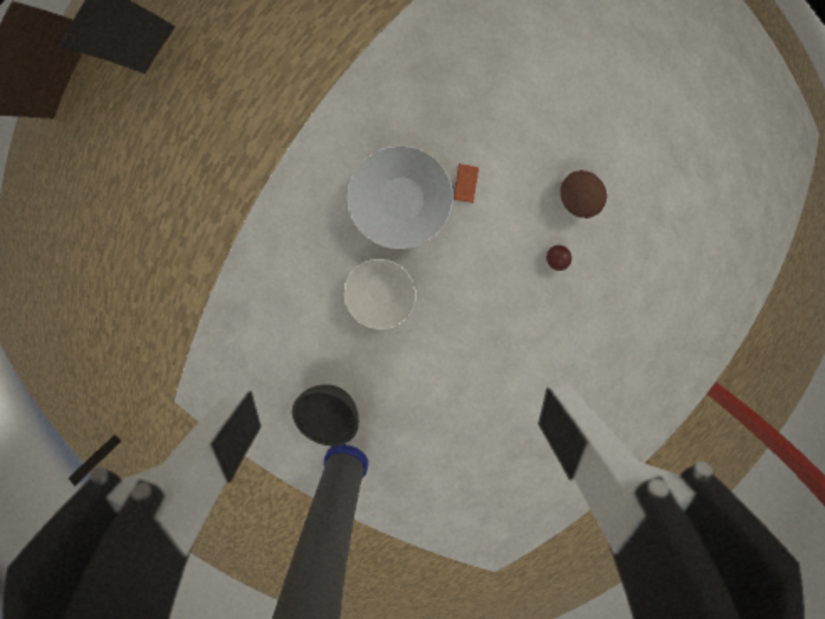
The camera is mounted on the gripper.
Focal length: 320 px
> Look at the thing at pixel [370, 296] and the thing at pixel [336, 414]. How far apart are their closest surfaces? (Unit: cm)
11.9
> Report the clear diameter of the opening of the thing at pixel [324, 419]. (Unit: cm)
10.4
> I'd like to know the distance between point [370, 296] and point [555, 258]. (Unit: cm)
28.0
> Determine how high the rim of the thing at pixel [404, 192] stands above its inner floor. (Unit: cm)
4.6
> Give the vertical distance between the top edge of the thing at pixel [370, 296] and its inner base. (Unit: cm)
4.6
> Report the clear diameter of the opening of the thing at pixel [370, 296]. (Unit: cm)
9.7
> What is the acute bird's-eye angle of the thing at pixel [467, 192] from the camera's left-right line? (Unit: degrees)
81
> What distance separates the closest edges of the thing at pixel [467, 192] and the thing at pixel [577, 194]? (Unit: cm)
12.2
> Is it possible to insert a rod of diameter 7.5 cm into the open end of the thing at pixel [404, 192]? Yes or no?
yes
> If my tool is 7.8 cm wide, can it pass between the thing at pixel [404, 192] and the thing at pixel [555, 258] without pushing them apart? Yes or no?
yes
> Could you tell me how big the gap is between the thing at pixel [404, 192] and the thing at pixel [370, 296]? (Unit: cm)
1.8
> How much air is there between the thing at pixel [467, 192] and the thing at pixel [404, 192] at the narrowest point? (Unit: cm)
3.2
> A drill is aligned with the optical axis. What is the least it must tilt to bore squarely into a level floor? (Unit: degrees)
16
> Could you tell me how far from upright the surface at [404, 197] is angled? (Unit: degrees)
90
